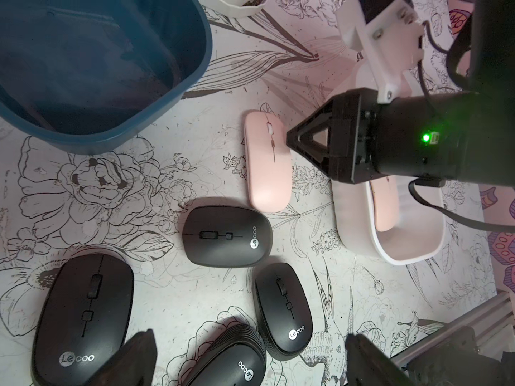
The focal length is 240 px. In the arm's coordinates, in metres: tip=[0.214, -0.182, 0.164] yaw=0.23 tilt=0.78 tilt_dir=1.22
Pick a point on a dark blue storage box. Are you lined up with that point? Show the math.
Dark blue storage box: at (80, 69)
Where the gripper would land, going straight down: (175, 292)
Error right in the image ≈ -0.091 m
Error up in the image ≈ 0.187 m
Image right, in the arm's axes = (cos(yaw), sin(yaw)) = (cos(0.23), sin(0.23)) = (0.974, 0.228)
Image up, in the arm's axes = (-sin(yaw), cos(yaw)) = (-0.228, 0.974)
Move = error right × image right + error up × image up = -0.091 × (0.974, 0.228) + 0.187 × (-0.228, 0.974) = (-0.131, 0.161) m
Goal = tip + move = (0.214, -0.182) + (-0.131, 0.161) = (0.083, -0.021) m
Length of the move = √((-0.131)² + 0.161²) = 0.208 m
Lined up (within 0.02 m)? 0.208 ≥ 0.02, so no
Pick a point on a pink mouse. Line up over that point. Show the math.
Pink mouse: at (269, 157)
Where the gripper would land, going straight down: (175, 292)
Error right in the image ≈ 0.095 m
Error up in the image ≈ 0.136 m
Image right, in the arm's axes = (cos(yaw), sin(yaw)) = (cos(0.23), sin(0.23)) = (0.974, 0.228)
Image up, in the arm's axes = (-sin(yaw), cos(yaw)) = (-0.228, 0.974)
Move = error right × image right + error up × image up = 0.095 × (0.974, 0.228) + 0.136 × (-0.228, 0.974) = (0.062, 0.154) m
Goal = tip + move = (0.214, -0.182) + (0.062, 0.154) = (0.276, -0.028) m
Length of the move = √(0.062² + 0.154²) = 0.166 m
Lined up to begin with (within 0.02 m)? 0.166 ≥ 0.02, so no
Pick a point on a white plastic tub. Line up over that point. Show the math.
White plastic tub: at (412, 242)
Where the gripper would land, going straight down: (175, 292)
Error right in the image ≈ 0.323 m
Error up in the image ≈ 0.047 m
Image right, in the arm's axes = (cos(yaw), sin(yaw)) = (cos(0.23), sin(0.23)) = (0.974, 0.228)
Image up, in the arm's axes = (-sin(yaw), cos(yaw)) = (-0.228, 0.974)
Move = error right × image right + error up × image up = 0.323 × (0.974, 0.228) + 0.047 × (-0.228, 0.974) = (0.304, 0.119) m
Goal = tip + move = (0.214, -0.182) + (0.304, 0.119) = (0.518, -0.063) m
Length of the move = √(0.304² + 0.119²) = 0.326 m
Lined up to begin with (within 0.02 m)? 0.326 ≥ 0.02, so no
